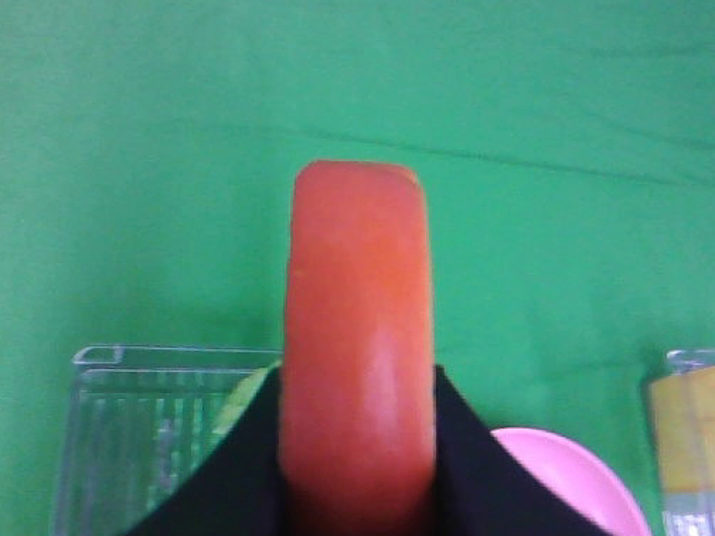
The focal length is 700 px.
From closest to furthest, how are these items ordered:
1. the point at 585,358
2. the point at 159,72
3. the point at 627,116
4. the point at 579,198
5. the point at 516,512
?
1. the point at 516,512
2. the point at 159,72
3. the point at 585,358
4. the point at 579,198
5. the point at 627,116

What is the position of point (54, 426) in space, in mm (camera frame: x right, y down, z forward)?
(-161, 84, 378)

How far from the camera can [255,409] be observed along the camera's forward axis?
101mm

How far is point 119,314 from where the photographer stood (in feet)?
1.343

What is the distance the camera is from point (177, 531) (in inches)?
2.86

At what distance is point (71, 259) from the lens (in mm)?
406

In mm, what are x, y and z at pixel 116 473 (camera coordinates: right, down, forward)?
(-130, 111, 386)

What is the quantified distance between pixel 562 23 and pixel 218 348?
0.468 metres

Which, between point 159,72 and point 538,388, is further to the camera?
point 538,388

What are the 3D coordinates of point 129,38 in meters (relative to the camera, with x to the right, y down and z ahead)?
(-0.153, -0.154, 0.461)

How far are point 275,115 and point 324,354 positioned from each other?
0.428m

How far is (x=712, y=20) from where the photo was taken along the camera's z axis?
2.527 feet

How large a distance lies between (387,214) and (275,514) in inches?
1.62

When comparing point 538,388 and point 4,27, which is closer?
point 4,27

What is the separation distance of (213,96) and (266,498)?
0.433m

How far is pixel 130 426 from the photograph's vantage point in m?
0.395

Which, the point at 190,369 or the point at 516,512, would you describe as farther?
the point at 190,369

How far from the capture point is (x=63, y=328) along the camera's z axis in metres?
0.394

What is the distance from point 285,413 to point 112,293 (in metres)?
0.348

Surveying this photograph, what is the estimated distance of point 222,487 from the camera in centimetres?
8.1

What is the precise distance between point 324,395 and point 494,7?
0.614 metres

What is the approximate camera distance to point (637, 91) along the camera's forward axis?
683 mm

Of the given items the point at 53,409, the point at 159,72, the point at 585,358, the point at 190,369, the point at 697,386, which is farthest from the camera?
the point at 585,358
